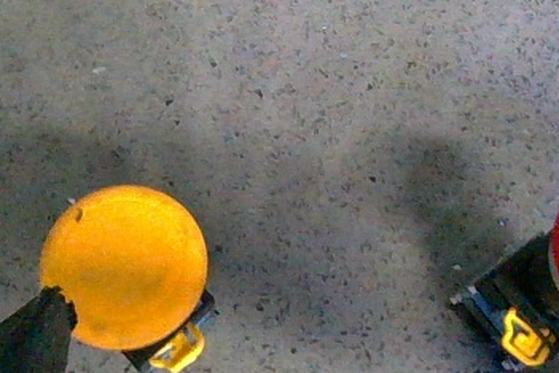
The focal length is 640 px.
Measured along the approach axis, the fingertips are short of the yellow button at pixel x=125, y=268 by 31 millimeters.
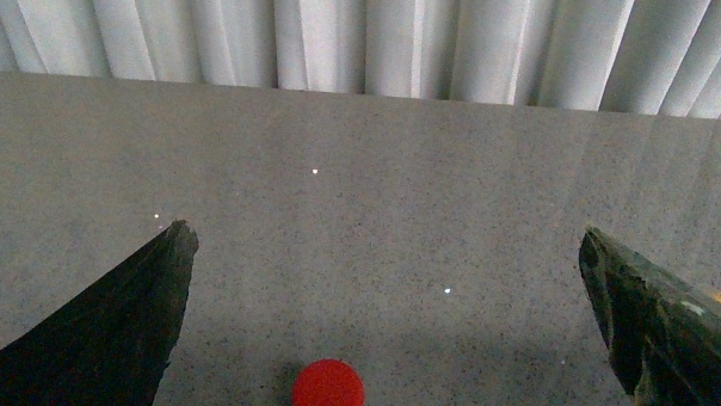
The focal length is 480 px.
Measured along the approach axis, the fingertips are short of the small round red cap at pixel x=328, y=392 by 73 millimeters.
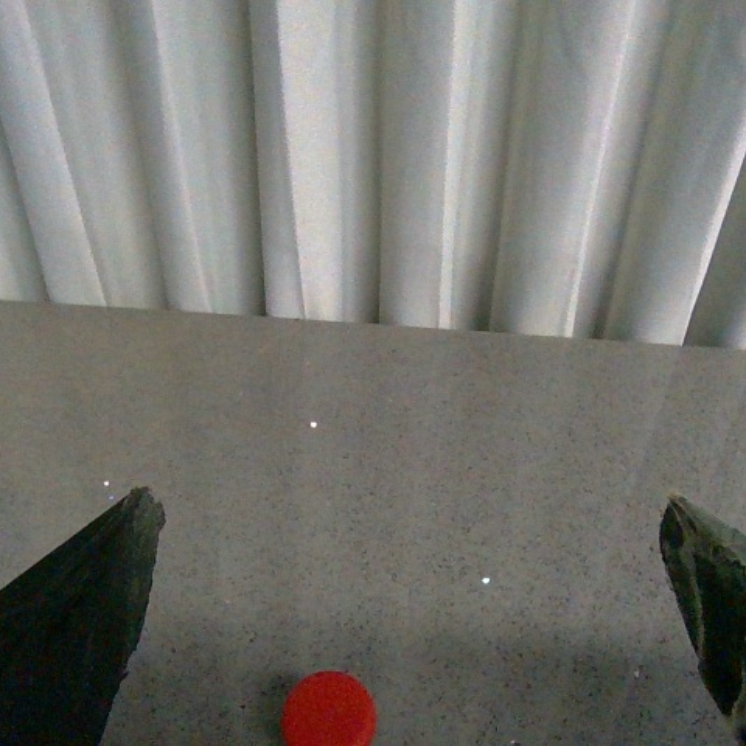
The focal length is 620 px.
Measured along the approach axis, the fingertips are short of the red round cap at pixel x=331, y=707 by 75 millimeters.
